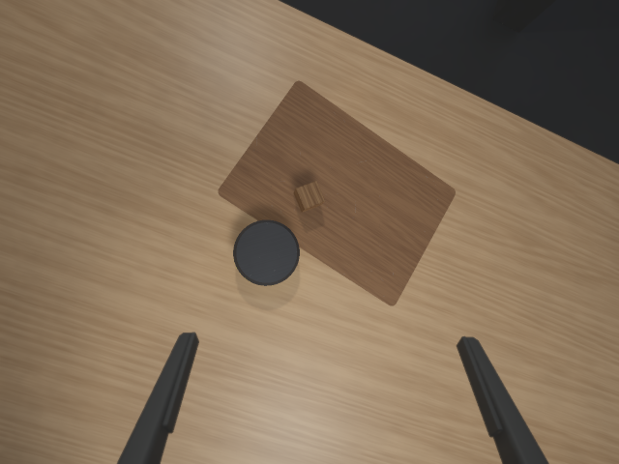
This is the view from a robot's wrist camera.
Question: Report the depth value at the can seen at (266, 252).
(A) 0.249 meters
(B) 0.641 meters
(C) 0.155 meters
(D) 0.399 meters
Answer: (D) 0.399 meters

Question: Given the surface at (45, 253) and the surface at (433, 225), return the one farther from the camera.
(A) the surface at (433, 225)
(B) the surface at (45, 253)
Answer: (A) the surface at (433, 225)

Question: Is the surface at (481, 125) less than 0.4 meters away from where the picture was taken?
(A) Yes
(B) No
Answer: (B) No

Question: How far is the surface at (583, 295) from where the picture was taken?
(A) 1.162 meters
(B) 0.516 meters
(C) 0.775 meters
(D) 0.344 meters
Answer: (B) 0.516 meters

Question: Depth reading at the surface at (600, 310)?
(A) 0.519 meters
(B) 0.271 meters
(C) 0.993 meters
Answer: (A) 0.519 meters

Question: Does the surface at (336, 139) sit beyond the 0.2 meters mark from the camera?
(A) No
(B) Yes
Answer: (B) Yes

